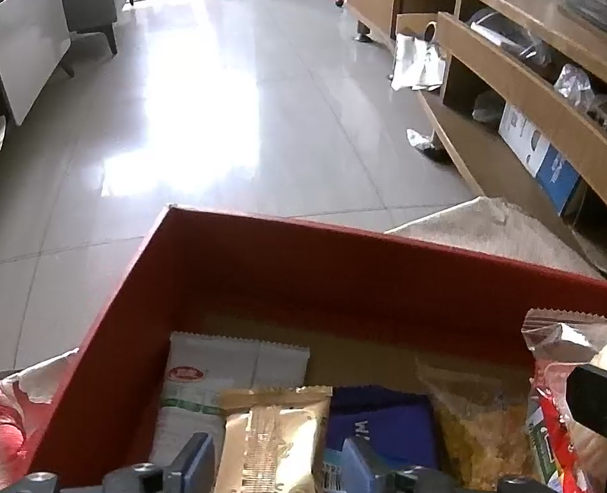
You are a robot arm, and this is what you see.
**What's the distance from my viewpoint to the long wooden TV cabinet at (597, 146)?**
The long wooden TV cabinet at (597, 146) sits about 16.8 in away.

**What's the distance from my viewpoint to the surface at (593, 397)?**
The surface at (593, 397) sits about 4.7 in away.

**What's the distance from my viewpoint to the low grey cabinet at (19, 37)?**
The low grey cabinet at (19, 37) sits about 34.4 in away.

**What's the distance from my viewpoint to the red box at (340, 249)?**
The red box at (340, 249) sits about 9.0 in away.

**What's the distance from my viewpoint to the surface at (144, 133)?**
The surface at (144, 133) sits about 40.3 in away.

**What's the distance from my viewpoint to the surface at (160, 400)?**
The surface at (160, 400) sits about 8.4 in away.

